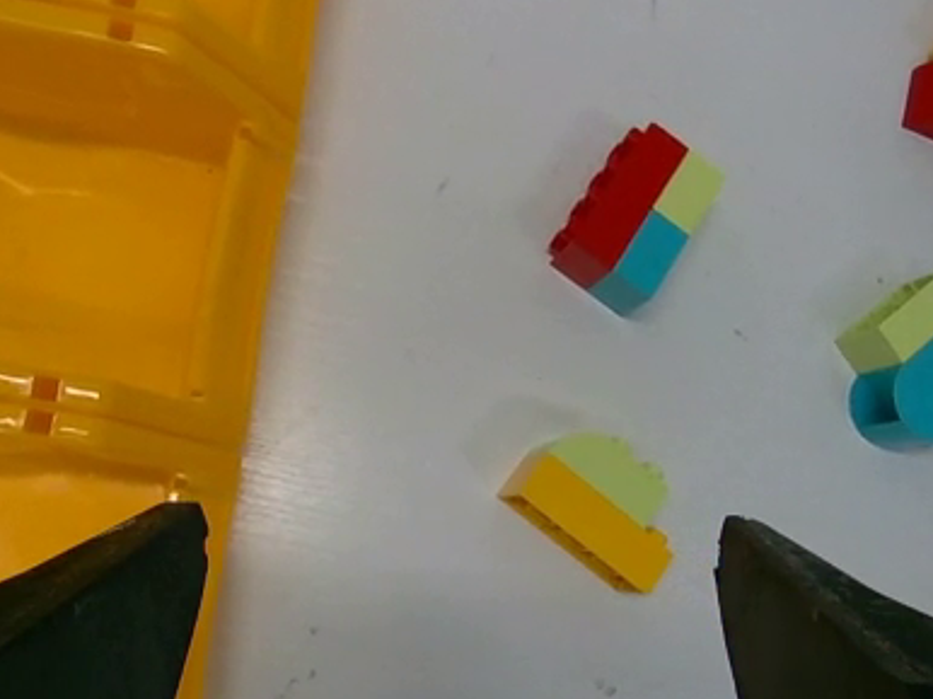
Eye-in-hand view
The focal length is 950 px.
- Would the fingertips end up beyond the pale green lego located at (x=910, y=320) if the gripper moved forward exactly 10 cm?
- No.
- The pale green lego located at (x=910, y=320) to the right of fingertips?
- Yes.
